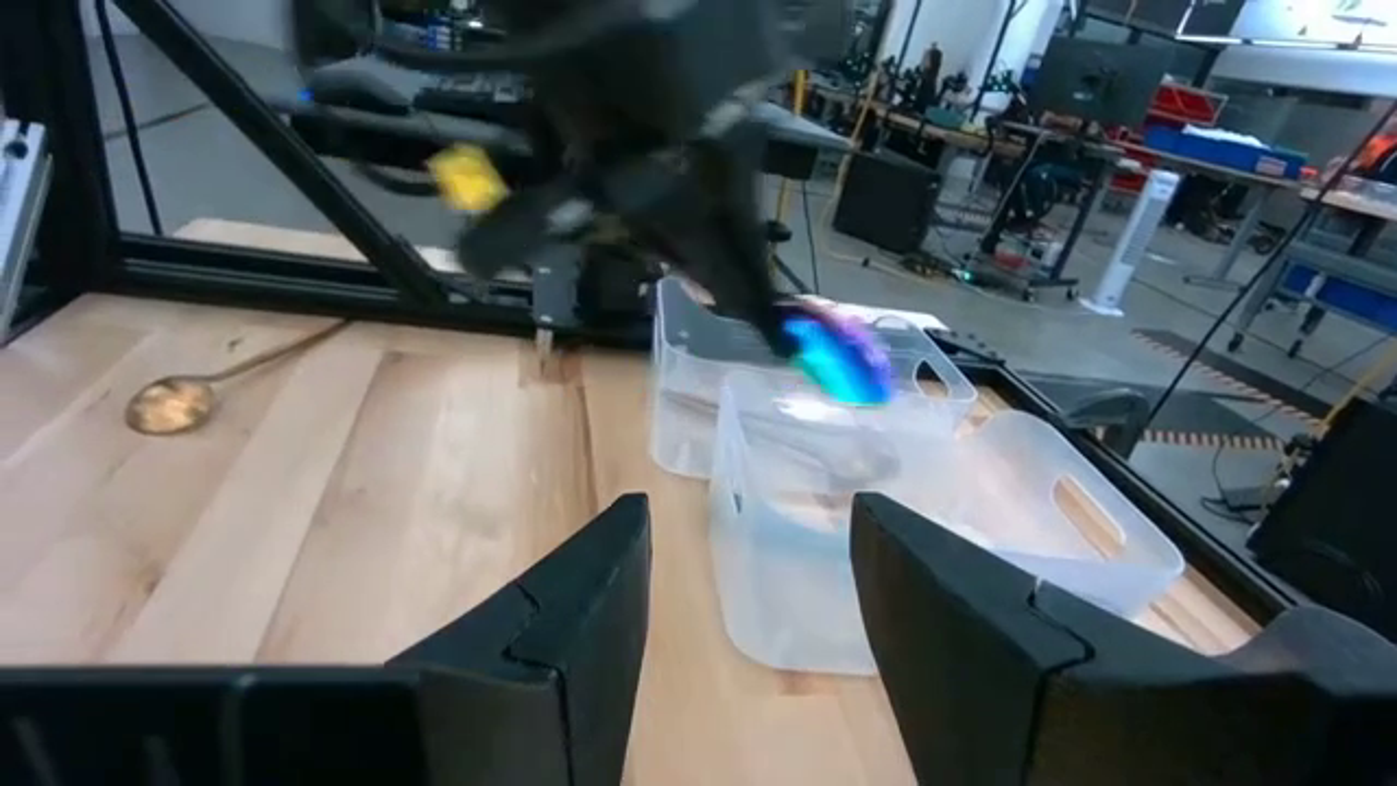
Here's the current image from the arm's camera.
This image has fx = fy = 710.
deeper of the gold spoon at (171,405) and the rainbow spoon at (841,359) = gold spoon
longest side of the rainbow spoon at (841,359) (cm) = 5.6
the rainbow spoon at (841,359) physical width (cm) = 2.8
